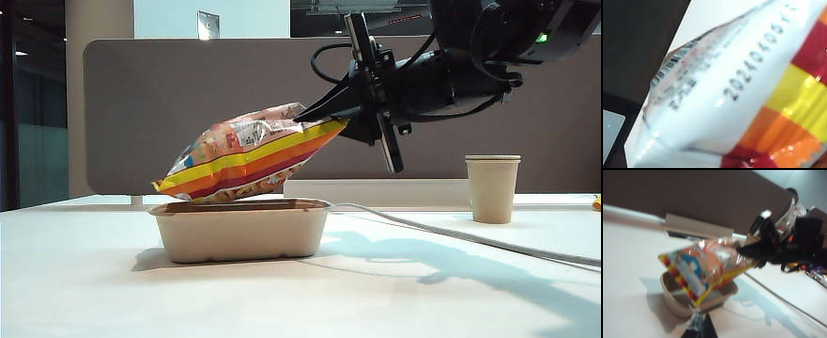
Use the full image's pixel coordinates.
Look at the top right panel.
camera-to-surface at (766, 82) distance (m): 0.08
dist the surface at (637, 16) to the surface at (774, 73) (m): 2.75
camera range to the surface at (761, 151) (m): 0.09
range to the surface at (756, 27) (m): 0.09
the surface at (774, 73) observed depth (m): 0.08
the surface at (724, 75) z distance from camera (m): 0.09
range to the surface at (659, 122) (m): 0.09
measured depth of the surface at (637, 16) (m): 2.74
